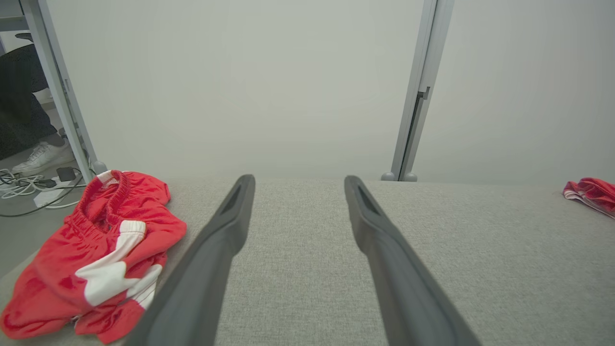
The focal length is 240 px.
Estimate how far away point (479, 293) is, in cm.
22.6
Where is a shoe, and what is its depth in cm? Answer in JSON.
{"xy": [48, 156], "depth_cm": 121.8}
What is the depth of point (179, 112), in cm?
69.4
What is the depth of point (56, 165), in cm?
123.7
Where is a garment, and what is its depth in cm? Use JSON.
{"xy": [86, 282], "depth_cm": 18.1}
